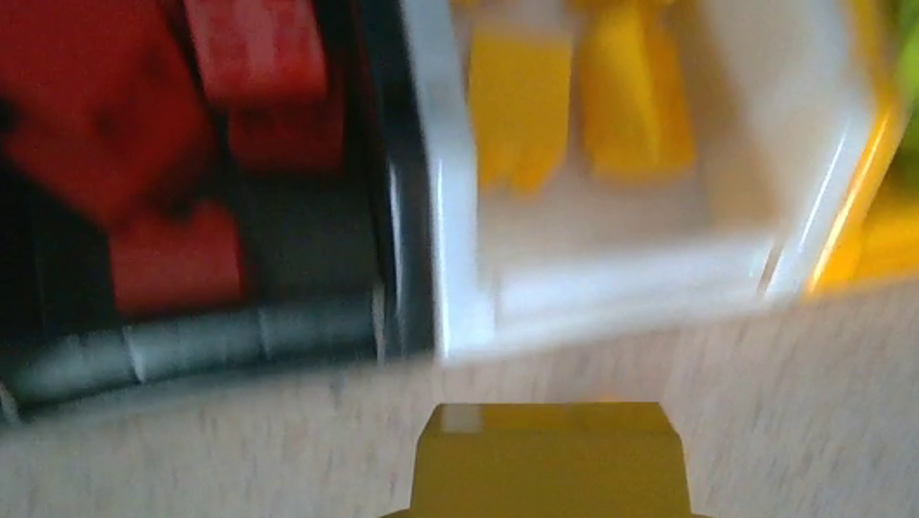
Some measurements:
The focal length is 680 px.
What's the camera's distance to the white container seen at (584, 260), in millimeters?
Approximately 191 mm.
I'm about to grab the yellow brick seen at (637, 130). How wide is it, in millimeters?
About 34 mm across.
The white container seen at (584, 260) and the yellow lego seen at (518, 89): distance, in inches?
Around 2 in, point to point.
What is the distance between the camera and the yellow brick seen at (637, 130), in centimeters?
The camera is 21 cm from the yellow brick seen at (637, 130).
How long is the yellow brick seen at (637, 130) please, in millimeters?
Around 60 mm, longest side.
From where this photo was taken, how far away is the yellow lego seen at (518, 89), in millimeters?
It's 205 mm away.
